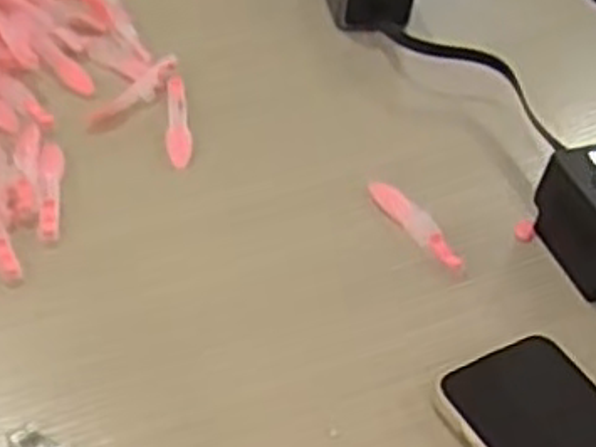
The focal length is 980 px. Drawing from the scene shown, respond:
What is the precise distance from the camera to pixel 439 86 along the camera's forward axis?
2.104 ft

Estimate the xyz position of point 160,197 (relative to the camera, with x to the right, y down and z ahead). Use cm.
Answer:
(-7.6, -1.4, 53.9)

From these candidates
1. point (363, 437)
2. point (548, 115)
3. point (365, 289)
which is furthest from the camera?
point (548, 115)

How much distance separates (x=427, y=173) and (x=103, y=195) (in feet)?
0.607

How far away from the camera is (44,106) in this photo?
22.78 inches

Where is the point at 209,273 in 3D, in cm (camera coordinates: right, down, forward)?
(-4.6, 2.6, 50.7)

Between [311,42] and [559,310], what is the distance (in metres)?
0.270

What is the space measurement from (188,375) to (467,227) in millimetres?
178

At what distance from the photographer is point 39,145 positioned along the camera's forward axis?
54.8cm

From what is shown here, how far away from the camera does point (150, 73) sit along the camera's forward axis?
1.989ft

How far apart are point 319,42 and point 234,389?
303 mm

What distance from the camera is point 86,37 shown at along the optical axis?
0.628 meters

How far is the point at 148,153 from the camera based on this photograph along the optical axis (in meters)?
0.562

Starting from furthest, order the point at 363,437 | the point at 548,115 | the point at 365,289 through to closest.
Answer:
the point at 548,115 → the point at 365,289 → the point at 363,437

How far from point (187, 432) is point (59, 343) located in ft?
0.259

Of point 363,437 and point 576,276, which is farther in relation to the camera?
point 576,276

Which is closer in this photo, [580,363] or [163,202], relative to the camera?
[580,363]

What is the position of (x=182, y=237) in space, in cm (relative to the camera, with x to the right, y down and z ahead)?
(-6.2, 0.8, 52.2)

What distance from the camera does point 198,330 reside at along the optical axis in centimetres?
48.0

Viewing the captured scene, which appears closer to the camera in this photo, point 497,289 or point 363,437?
point 363,437

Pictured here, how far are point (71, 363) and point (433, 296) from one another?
0.184 meters

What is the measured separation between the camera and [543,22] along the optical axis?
0.769m

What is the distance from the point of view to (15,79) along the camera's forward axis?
1.911 ft
